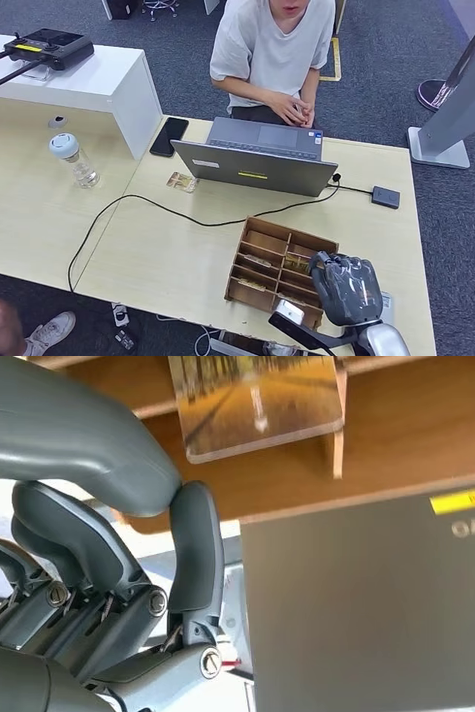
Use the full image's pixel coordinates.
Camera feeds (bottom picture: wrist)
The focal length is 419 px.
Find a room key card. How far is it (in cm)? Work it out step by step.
Location: (253, 388)
Opposite edges: (176, 403), (342, 372)
Span in pixels = sqrt((342 - 176)**2 + (403 - 372)**2) = 169 px
Real span ~ 6.1 cm
Distance from the camera = focal length * real span / span in pixels = 419 * 6.1 / 169 = 15.1 cm
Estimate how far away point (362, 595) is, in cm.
29.3
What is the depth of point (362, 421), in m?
0.194
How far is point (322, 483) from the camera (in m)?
0.190
